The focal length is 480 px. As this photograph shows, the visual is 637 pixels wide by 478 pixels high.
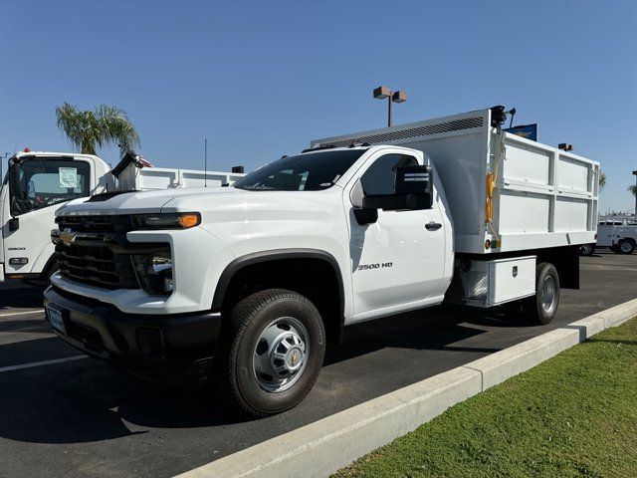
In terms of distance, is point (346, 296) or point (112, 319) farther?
point (346, 296)

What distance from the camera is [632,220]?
30984mm

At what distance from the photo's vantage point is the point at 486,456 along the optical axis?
9.39 ft

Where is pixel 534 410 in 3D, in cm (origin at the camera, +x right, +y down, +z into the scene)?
(157, 124, 350)

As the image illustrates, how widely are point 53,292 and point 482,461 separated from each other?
332 cm

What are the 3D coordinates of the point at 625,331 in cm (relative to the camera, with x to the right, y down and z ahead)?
(376, 113, 592)

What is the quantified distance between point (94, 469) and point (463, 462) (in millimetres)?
2122

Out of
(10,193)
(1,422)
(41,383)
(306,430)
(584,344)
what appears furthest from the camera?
(10,193)

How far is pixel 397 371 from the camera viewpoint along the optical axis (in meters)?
4.55

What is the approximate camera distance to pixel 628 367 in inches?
176

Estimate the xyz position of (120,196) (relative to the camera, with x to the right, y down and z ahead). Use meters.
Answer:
(-1.37, -0.29, 3.37)

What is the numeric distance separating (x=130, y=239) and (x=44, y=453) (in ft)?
4.64

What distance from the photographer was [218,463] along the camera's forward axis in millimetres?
2449

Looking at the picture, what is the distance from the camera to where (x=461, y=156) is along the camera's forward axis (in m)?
5.20

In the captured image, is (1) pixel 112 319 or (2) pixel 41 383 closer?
(1) pixel 112 319

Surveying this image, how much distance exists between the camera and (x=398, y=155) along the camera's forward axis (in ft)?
15.5

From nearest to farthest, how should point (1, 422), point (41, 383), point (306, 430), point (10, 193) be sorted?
point (306, 430), point (1, 422), point (41, 383), point (10, 193)

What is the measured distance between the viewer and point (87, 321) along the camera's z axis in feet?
10.2

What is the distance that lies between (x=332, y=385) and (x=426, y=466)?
1.47 m

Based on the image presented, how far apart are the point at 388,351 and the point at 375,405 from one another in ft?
7.25

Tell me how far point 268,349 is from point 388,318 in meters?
3.96

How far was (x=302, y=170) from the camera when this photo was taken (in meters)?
4.55

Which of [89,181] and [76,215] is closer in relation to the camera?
[76,215]
